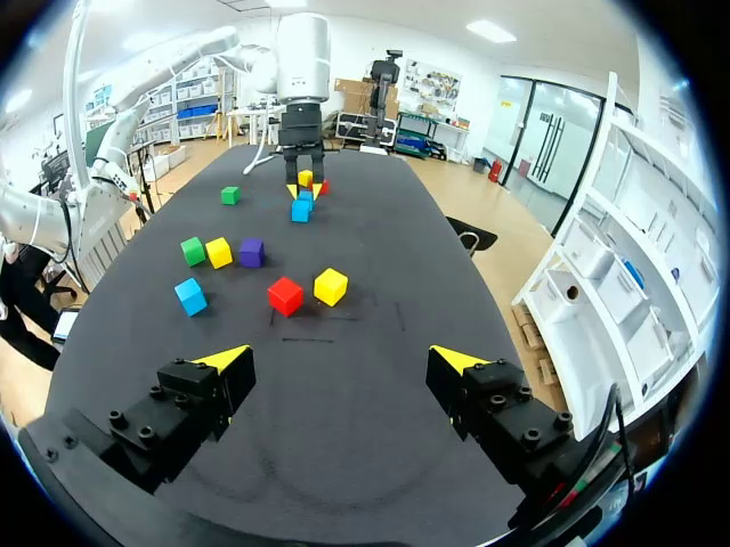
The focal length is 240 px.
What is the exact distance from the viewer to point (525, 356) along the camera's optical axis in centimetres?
111.1

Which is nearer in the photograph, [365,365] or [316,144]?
[365,365]

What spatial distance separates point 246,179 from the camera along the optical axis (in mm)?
558

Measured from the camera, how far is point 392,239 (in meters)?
0.43

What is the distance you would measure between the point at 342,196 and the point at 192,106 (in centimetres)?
524.4

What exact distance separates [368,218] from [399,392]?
342 millimetres

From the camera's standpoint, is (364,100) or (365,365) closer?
(365,365)

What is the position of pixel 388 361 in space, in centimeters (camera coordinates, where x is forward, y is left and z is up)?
(25.5, -4.4, -10.9)

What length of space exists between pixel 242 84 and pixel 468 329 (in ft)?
16.85

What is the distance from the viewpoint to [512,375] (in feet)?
0.20

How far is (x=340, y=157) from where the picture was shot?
766mm

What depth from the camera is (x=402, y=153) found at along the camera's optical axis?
12.571ft

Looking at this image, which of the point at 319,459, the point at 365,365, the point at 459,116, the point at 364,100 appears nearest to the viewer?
the point at 319,459

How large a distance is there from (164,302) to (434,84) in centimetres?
505.7

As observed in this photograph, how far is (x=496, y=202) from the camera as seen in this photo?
297.8 cm

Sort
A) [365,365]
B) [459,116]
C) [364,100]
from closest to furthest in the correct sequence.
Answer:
[365,365]
[364,100]
[459,116]

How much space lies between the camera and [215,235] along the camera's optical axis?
0.38 meters

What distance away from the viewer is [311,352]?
0.827 ft

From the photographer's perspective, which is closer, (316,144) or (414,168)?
(316,144)

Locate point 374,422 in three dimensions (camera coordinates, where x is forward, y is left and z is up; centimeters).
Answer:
(20.0, -2.5, -15.4)

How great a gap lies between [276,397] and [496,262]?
212.4 centimetres

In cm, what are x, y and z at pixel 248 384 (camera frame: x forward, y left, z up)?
(9.6, 4.8, -5.6)

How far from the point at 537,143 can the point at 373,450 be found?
4659 millimetres
